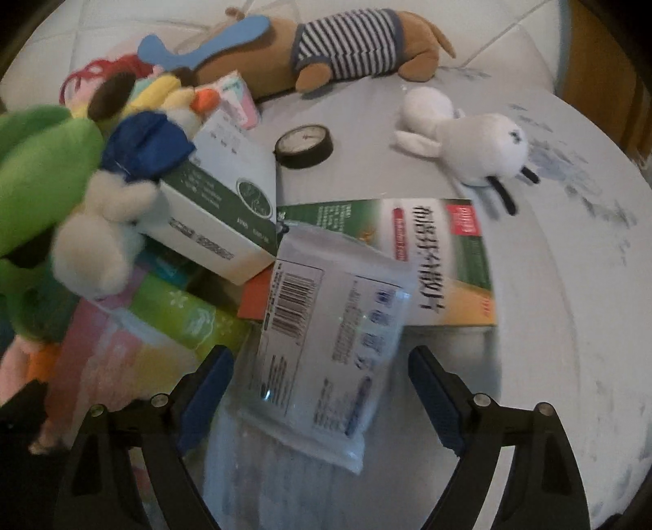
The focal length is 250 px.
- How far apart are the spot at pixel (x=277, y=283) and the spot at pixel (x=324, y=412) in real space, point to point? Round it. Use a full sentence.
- The spot at pixel (x=277, y=283) and the spot at pixel (x=324, y=412) are 3 inches apart.
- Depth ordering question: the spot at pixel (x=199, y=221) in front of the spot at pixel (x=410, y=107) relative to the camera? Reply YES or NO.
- YES
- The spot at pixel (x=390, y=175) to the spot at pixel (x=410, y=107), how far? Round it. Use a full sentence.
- Going straight from the spot at pixel (x=390, y=175) to the spot at pixel (x=410, y=107) covers 3 inches.
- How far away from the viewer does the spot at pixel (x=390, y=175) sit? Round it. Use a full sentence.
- From the lens, the spot at pixel (x=390, y=175) is about 7 inches away.
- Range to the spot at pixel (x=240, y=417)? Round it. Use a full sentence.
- The spot at pixel (x=240, y=417) lies at roughly 5 inches from the camera.
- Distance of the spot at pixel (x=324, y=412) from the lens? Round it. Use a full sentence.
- The distance between the camera and the spot at pixel (x=324, y=412) comes out to 4 inches.
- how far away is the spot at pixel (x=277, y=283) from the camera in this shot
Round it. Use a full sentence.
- The spot at pixel (x=277, y=283) lies at roughly 5 inches from the camera.
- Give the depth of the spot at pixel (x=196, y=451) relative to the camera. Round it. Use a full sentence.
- The estimated depth of the spot at pixel (x=196, y=451) from the camera is 5 inches.
